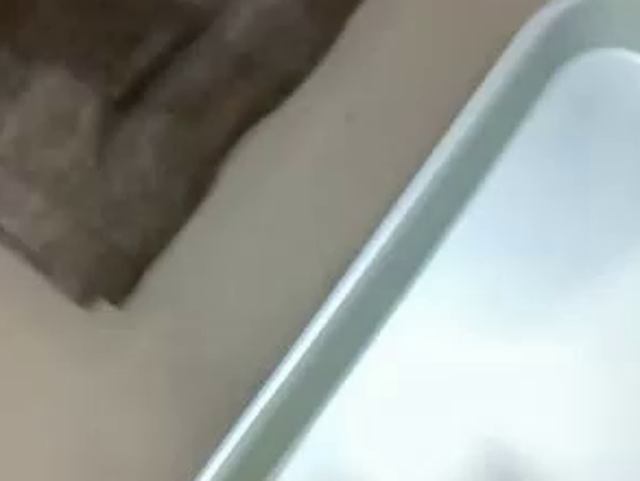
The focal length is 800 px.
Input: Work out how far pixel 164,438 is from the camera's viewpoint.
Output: 23.8cm.
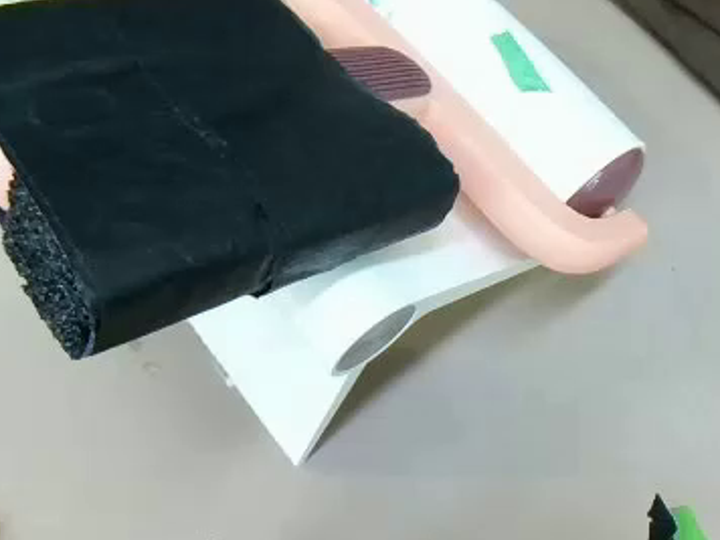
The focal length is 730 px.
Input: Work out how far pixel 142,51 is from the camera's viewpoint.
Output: 13.3cm.
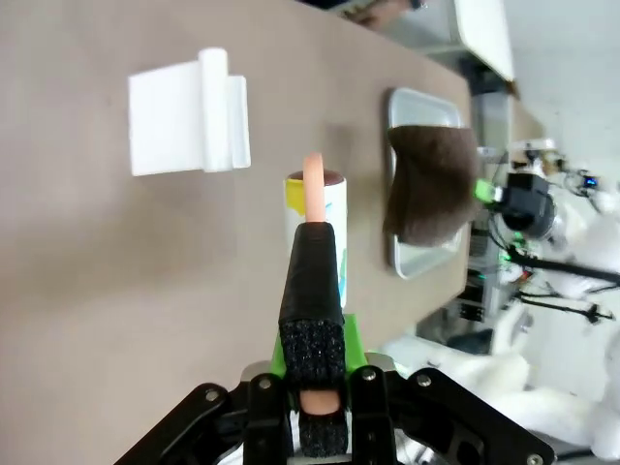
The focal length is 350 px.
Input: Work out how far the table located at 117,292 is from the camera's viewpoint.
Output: 31.9cm.
